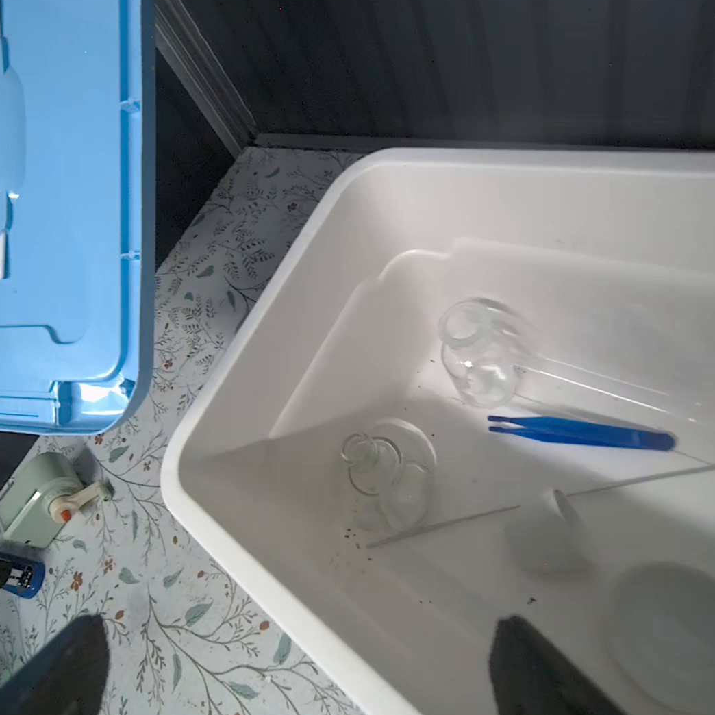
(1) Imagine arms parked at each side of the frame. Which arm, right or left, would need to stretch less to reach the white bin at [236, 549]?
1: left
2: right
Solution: 1
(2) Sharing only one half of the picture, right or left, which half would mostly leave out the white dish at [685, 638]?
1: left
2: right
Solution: 1
